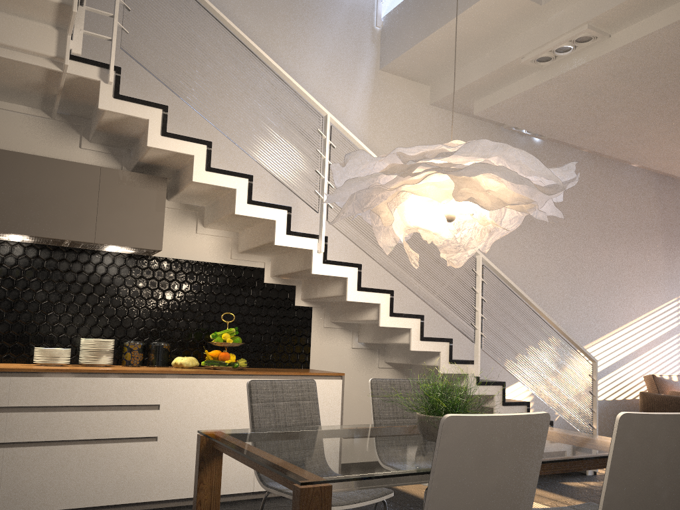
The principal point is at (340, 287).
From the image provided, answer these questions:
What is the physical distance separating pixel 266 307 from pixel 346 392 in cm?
108

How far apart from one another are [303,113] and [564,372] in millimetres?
3221

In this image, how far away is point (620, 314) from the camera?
23.7 feet

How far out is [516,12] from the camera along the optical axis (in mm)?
4601

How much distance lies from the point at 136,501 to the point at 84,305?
55.6 inches

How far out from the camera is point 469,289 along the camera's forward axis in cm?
478

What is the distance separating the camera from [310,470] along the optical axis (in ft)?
5.89

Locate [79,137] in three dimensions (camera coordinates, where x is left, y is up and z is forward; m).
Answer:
(1.89, 1.08, 4.26)

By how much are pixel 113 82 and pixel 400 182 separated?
210cm

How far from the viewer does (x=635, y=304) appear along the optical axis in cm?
739

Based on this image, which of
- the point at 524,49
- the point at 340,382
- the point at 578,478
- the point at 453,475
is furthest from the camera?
the point at 578,478

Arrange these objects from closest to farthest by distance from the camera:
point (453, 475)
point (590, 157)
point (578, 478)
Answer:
1. point (453, 475)
2. point (578, 478)
3. point (590, 157)

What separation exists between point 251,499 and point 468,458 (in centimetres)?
282

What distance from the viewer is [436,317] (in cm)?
579

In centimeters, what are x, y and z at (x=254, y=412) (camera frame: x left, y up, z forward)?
(40, -58, 275)

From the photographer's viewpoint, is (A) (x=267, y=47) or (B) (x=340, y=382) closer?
(B) (x=340, y=382)

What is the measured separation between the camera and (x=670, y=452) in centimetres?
201

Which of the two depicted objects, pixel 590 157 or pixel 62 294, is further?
pixel 590 157

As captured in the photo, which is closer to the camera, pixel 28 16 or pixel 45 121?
pixel 28 16

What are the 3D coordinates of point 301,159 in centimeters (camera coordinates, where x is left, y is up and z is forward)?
(27, 89, 409)

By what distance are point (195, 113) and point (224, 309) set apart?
5.21ft

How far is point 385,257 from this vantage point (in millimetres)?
4383

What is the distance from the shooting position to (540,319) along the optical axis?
516 cm
